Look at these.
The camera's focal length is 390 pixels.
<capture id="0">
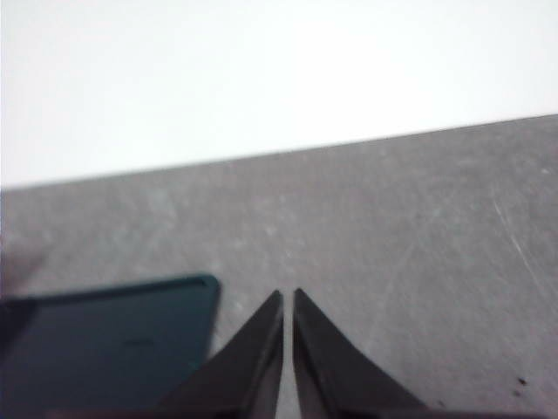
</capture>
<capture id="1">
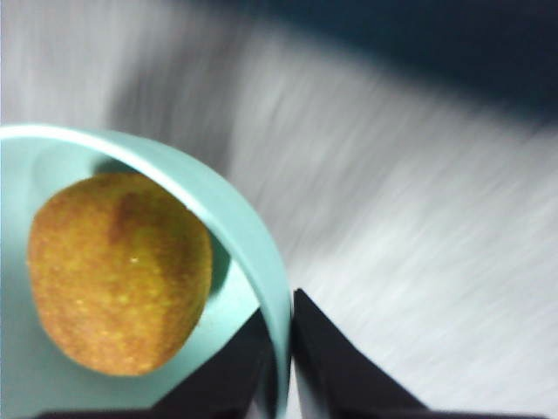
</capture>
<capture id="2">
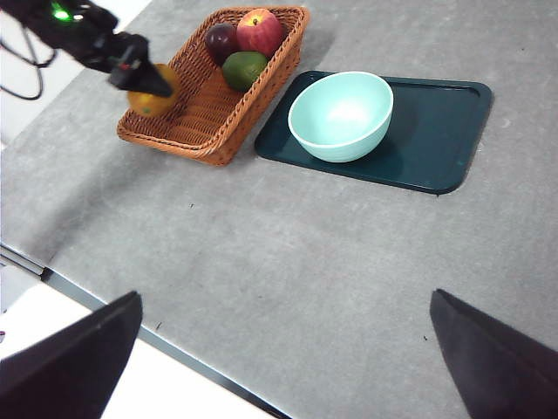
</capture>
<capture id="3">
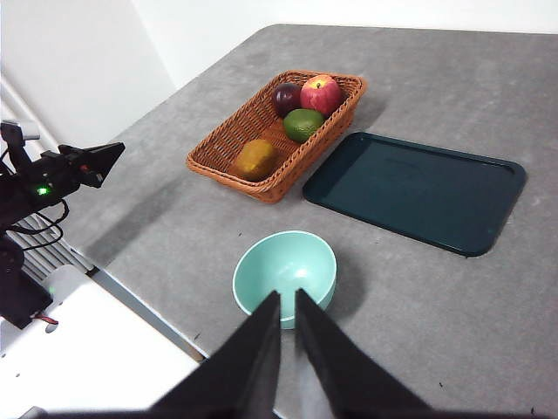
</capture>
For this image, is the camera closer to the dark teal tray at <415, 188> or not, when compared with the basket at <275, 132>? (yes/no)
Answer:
yes
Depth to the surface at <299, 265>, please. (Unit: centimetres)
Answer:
47.7 centimeters
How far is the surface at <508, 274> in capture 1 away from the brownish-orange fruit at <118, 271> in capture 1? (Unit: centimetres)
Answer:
16.3 centimeters
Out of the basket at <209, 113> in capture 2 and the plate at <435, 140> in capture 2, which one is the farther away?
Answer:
the basket
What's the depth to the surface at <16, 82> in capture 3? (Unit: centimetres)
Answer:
128.3 centimeters
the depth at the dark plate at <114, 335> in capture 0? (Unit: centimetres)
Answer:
37.6 centimeters
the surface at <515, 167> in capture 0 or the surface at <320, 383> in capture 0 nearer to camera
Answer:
the surface at <320, 383> in capture 0
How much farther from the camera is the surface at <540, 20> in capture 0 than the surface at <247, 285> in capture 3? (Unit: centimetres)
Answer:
18.3 centimeters
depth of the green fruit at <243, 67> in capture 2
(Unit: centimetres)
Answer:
55.5 centimeters
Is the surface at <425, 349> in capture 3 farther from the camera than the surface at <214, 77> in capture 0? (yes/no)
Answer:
no
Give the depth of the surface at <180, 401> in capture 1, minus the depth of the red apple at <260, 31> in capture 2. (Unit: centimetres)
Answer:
-49.3 centimeters
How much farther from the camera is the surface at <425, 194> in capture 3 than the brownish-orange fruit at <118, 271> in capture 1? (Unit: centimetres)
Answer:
42.1 centimeters
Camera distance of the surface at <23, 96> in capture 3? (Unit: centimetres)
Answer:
131.5 centimeters
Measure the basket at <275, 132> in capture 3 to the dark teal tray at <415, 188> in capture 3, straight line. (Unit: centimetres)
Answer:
28.6 centimeters
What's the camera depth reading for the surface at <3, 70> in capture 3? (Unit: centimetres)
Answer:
124.8 centimeters
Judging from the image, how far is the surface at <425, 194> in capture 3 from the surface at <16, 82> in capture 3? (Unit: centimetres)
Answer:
136.3 centimeters
